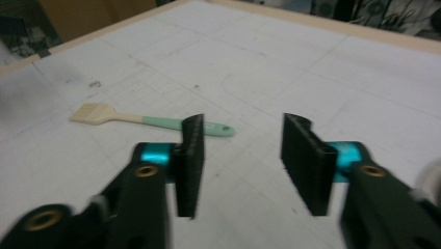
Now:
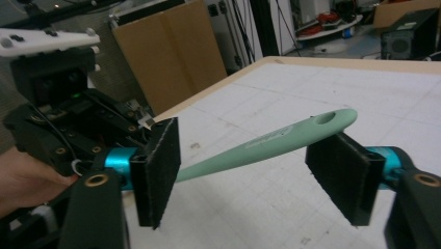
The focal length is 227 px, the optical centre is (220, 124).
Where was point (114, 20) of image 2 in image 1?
out of view
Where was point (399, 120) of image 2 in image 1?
[303, 72]
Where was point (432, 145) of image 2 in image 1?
[322, 97]
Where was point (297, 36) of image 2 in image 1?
out of view
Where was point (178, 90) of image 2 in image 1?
[98, 23]
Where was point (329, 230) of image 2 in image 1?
[218, 174]
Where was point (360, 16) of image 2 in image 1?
out of view
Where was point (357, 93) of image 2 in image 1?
[274, 43]
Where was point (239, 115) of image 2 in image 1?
[153, 54]
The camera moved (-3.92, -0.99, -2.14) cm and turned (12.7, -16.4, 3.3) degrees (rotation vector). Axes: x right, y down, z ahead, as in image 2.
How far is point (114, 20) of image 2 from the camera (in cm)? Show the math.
Match in image 1: out of view, so can't triangulate
Depth ≈ 183.4 cm
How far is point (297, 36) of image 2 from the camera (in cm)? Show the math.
Match in image 1: out of view, so can't triangulate
Depth ≈ 282.4 cm
